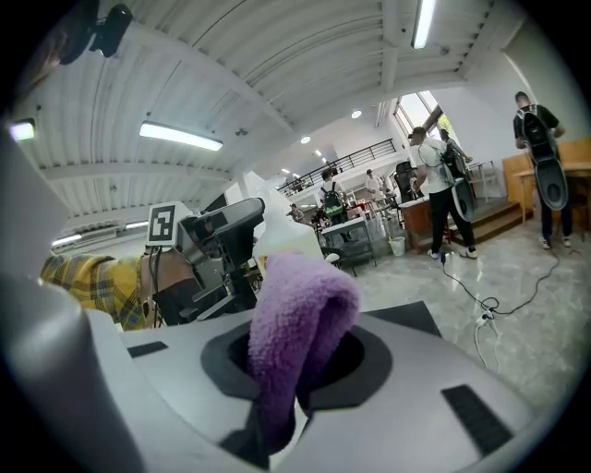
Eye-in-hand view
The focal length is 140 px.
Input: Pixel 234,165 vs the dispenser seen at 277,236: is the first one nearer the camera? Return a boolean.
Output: false
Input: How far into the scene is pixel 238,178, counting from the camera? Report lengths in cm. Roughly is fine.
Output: 308cm
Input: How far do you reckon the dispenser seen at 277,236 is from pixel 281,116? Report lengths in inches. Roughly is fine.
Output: 104in
